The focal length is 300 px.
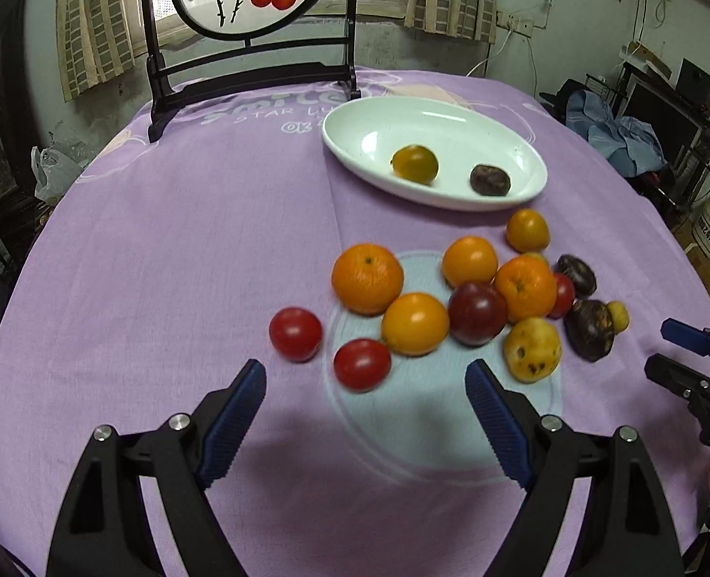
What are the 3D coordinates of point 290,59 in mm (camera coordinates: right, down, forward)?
(-242, -827, 826)

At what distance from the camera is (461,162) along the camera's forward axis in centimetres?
29.9

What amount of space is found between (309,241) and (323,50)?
3.349 ft

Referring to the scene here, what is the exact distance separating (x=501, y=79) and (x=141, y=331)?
1425mm

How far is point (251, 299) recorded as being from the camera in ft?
0.63

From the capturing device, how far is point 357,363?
0.483ft

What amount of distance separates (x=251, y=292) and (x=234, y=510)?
0.458 feet

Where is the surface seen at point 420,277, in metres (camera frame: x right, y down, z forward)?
(0.046, -0.008, 0.207)

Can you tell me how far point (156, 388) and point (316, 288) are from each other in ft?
0.42

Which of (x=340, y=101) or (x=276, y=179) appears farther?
(x=340, y=101)

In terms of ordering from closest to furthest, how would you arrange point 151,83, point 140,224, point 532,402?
1. point 532,402
2. point 140,224
3. point 151,83

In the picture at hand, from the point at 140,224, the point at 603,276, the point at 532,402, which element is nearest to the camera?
the point at 532,402

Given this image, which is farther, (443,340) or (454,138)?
(454,138)

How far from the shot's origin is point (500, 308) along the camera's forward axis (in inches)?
6.18

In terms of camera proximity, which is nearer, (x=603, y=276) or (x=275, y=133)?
(x=603, y=276)

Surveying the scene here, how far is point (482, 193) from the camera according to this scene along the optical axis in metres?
0.26

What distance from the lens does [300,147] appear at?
1.001ft

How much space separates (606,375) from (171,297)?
0.33 meters

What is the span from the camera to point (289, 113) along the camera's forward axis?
0.36 m

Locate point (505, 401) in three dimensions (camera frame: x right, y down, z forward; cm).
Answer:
(4.8, 3.7, 8.2)

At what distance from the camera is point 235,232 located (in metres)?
0.23

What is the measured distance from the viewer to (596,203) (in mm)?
277

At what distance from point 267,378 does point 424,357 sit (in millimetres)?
93
